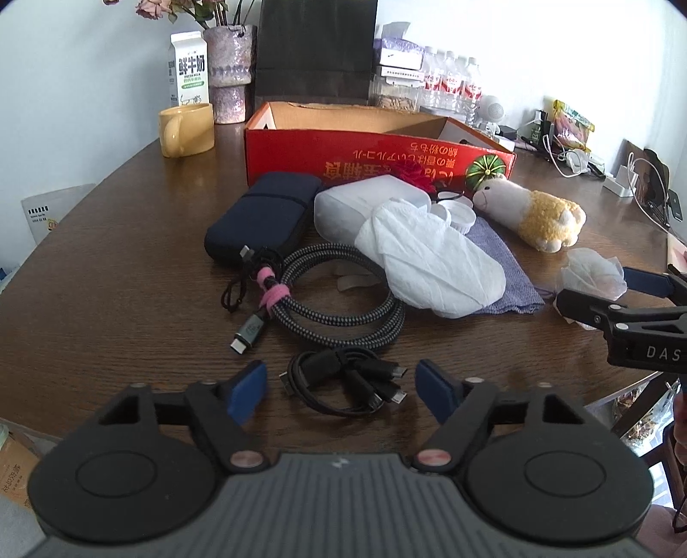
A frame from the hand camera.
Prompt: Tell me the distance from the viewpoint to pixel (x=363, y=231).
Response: 21.2 cm

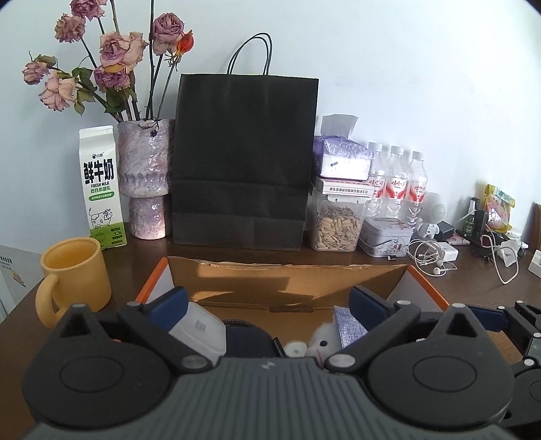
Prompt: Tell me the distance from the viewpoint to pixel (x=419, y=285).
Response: 27.8 cm

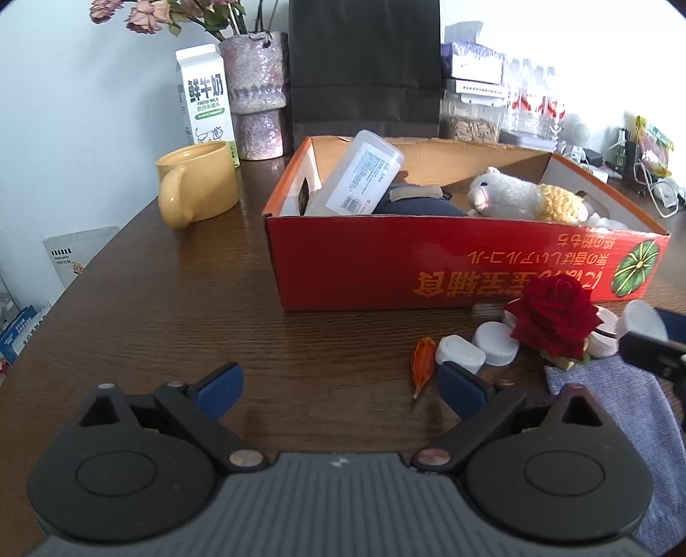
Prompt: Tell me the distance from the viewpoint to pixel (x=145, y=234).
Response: 33.1 cm

